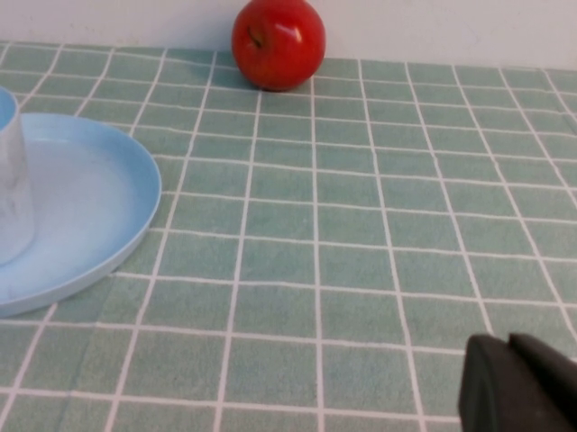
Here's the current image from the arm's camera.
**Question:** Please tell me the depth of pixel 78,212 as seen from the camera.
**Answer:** It's 0.362 meters away.

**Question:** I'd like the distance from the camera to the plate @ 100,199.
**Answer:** 0.373 meters, roughly.

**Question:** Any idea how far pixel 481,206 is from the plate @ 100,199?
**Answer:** 0.273 meters

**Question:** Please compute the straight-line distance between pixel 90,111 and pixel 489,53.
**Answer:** Around 0.401 meters.

